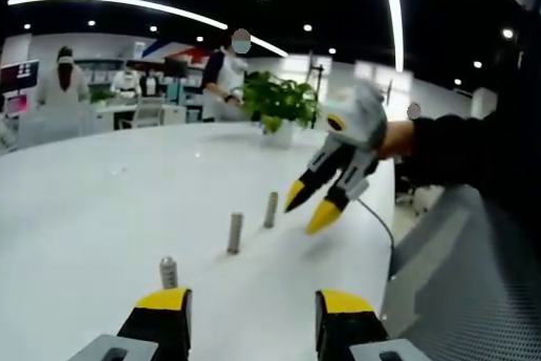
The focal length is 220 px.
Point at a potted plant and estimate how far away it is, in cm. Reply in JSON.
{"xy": [285, 103], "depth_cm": 85.7}
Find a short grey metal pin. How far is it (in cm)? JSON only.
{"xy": [169, 266], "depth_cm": 17.1}
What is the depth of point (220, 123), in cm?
154.4
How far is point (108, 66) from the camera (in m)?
3.28
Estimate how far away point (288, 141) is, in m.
0.94
